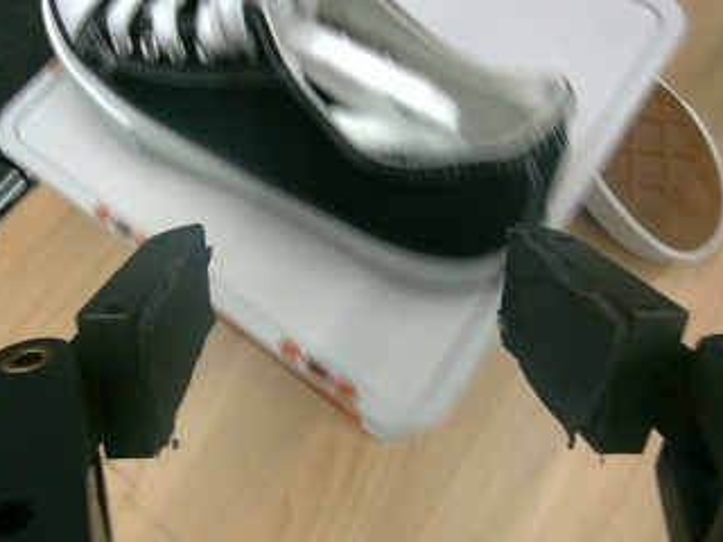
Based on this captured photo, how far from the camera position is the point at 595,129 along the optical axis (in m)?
0.24

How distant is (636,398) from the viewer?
0.257 feet

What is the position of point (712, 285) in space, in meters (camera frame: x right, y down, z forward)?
(0.254, 0.011, 0.373)

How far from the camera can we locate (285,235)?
21.5 cm

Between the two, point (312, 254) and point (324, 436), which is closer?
point (312, 254)

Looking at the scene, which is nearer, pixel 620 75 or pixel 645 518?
pixel 620 75

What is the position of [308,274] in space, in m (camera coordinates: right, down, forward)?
(-0.023, 0.001, 0.209)

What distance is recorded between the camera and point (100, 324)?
0.07m

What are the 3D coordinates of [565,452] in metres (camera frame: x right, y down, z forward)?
(0.136, 0.122, 0.338)

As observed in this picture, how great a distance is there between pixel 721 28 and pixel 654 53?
0.29 meters

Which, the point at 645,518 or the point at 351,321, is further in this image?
the point at 645,518

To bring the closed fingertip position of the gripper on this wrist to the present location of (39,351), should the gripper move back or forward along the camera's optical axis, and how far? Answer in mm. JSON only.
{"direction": "back", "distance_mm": 38}

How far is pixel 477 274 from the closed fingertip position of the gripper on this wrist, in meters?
0.10

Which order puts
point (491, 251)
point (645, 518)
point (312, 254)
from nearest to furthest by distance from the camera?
point (491, 251) → point (312, 254) → point (645, 518)

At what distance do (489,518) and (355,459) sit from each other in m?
0.09

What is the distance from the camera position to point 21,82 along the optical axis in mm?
1299

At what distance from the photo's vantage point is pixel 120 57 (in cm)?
20.3

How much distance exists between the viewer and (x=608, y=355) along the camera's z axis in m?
0.08

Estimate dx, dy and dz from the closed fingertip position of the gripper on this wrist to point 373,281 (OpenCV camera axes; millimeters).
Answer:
(8, 9, 99)

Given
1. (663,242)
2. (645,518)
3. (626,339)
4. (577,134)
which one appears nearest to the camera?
(626,339)

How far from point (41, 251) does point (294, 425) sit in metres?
0.26

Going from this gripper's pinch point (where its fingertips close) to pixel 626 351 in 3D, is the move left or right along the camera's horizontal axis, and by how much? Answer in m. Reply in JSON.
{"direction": "right", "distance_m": 0.043}

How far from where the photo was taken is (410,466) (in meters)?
0.34

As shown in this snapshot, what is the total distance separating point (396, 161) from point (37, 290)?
1.143ft

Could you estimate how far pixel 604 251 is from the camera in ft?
1.26

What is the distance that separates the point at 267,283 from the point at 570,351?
0.472ft

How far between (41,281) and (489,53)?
37.7 cm
